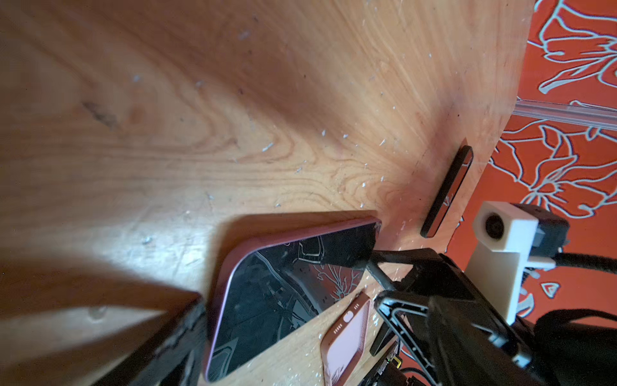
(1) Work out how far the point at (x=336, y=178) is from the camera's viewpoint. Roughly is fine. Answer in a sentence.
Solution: The distance between the lens and the point at (x=336, y=178) is 13 centimeters.
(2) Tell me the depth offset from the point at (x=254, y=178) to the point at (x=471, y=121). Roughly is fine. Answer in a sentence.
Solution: The difference in camera distance, the point at (x=471, y=121) minus the point at (x=254, y=178), is 23 centimeters.
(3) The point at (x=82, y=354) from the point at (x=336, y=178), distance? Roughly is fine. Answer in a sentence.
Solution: From the point at (x=82, y=354) to the point at (x=336, y=178) it is 12 centimeters.
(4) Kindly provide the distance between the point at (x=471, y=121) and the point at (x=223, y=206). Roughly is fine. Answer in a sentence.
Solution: The real-world distance between the point at (x=471, y=121) and the point at (x=223, y=206) is approximately 38 centimeters.
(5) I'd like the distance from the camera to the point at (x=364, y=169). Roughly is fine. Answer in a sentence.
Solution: The distance between the camera and the point at (x=364, y=169) comes out to 15 centimeters.
